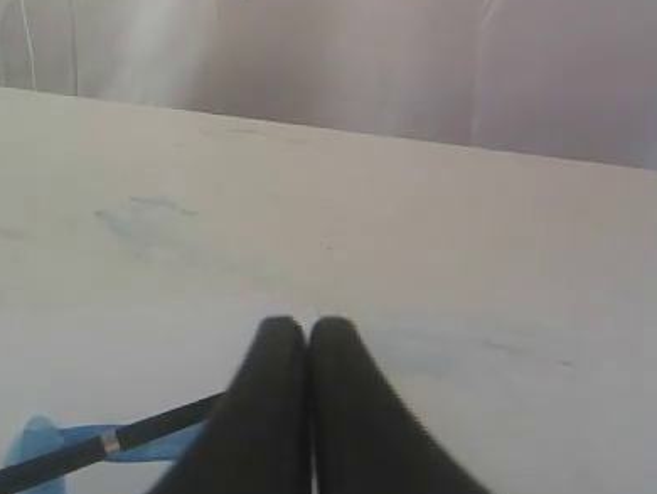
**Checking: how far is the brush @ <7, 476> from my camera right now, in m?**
0.330 m.

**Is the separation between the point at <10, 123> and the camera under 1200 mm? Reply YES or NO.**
YES.

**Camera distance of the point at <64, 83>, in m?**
0.860 m.

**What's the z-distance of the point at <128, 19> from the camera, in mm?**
805 mm.

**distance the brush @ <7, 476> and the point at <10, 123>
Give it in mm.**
445 mm.

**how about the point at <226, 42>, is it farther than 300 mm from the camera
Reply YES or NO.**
YES.

